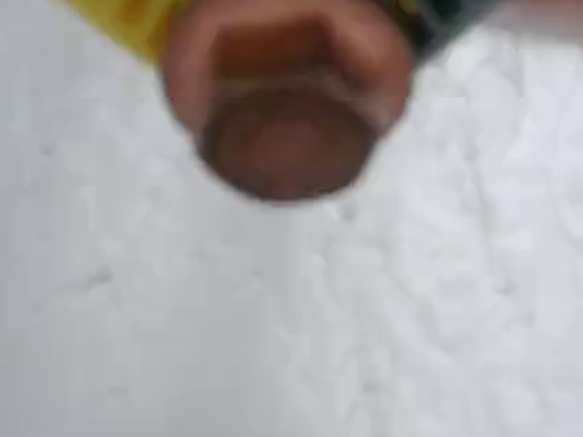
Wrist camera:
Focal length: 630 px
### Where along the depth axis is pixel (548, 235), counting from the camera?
6.4 inches

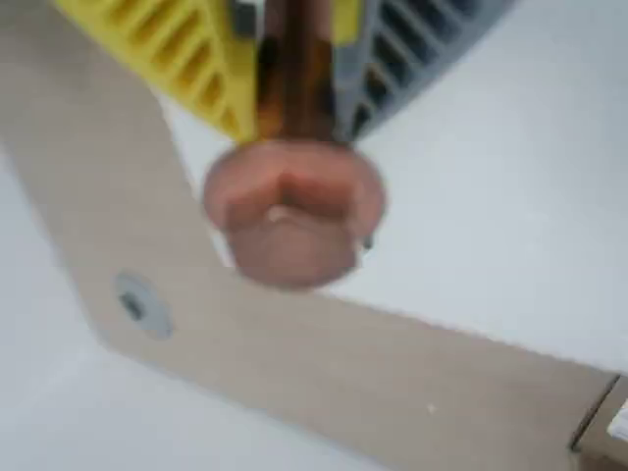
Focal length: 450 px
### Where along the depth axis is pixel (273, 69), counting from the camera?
3.7 inches

